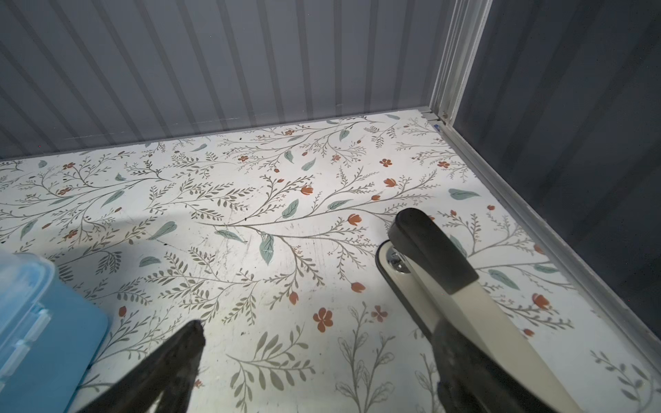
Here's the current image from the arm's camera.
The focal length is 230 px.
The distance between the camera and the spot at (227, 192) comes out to 12 inches.
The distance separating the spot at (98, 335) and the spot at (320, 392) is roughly 7 inches.
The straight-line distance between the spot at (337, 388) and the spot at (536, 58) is 15 inches.
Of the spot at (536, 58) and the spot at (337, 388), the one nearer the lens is the spot at (337, 388).
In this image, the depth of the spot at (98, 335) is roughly 7 inches.
